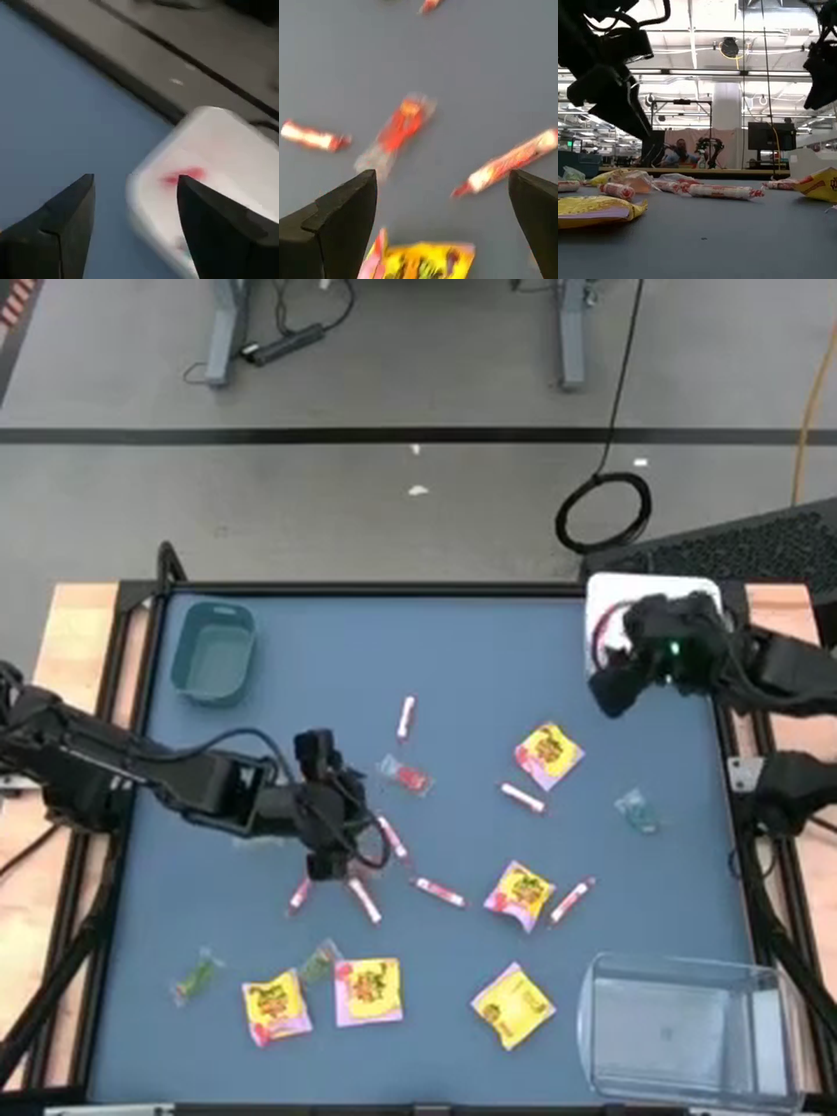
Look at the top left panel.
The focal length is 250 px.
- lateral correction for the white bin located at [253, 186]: right
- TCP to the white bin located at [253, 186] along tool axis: 0.14 m
